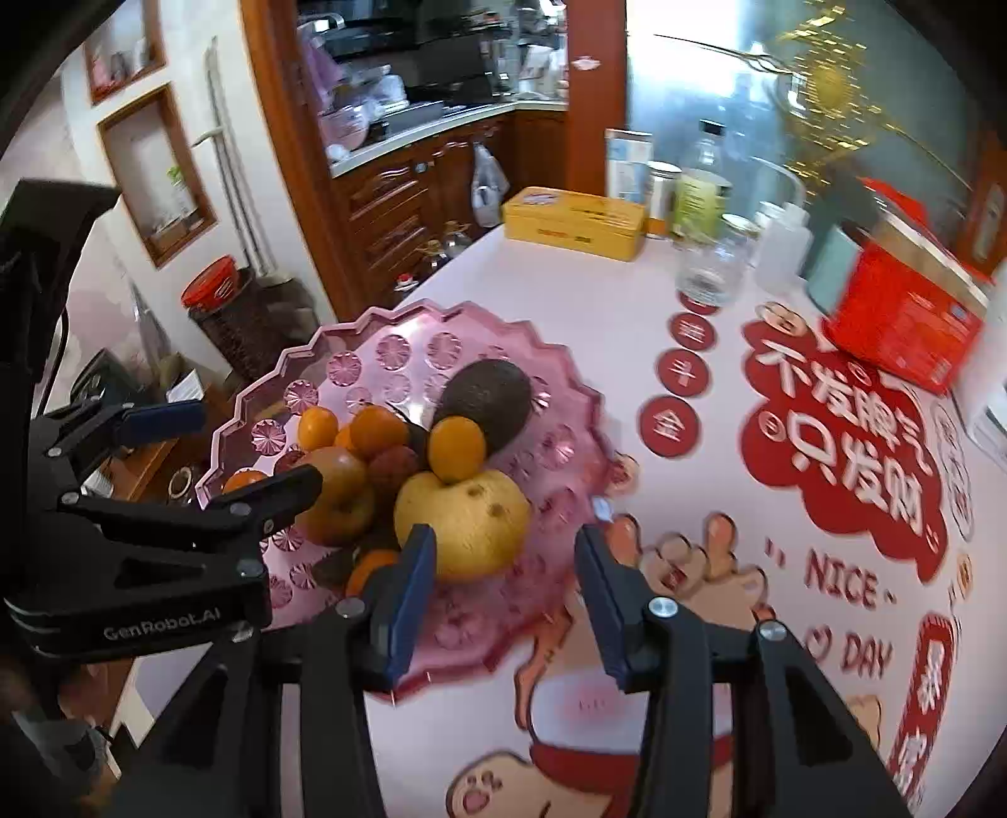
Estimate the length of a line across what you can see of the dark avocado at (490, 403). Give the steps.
True span ≈ 5.3 cm
Opposite edges: (446, 383), (526, 420)
Span in pixels = sqrt((526 - 446)^2 + (420 - 383)^2) = 88 px
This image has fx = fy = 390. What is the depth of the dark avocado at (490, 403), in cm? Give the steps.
Distance = focal length * true span / span in pixels = 390 * 5.3 / 88 = 23.5 cm
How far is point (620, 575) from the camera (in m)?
0.092
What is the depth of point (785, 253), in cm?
35.5
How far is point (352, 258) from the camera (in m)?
1.024
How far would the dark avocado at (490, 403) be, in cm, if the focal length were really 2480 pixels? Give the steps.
Distance = focal length * true span / span in pixels = 2480 * 5.3 / 88 = 149.4 cm
